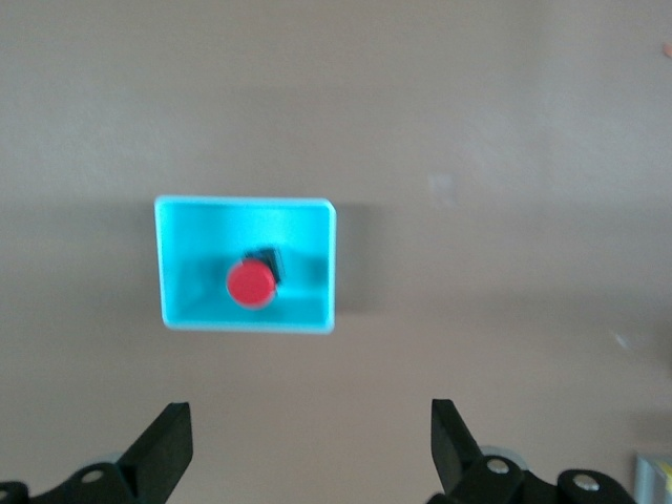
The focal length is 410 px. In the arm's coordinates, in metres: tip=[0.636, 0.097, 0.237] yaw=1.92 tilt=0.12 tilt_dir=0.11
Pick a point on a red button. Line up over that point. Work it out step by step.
Red button: at (252, 285)
Going straight down, the gripper lands at: (332, 288)
Offset right in the image: about -0.065 m
Offset up in the image: about 0.006 m
Image right, in the arm's axes = (cos(yaw), sin(yaw)) = (cos(1.92), sin(1.92)) = (-0.342, 0.940)
Image up, in the arm's axes = (-sin(yaw), cos(yaw)) = (-0.940, -0.342)
Move = offset right * image right + offset up * image up = -0.065 * (-0.342, 0.940) + 0.006 * (-0.940, -0.342) = (0.017, -0.063) m
New position = tip + move = (0.636, 0.097) + (0.017, -0.063) = (0.653, 0.034) m
Distance to move = sqrt(0.017^2 + (-0.063)^2) = 0.065 m
Lined up before moving (within 0.02 m)? 0.065 >= 0.02, so no
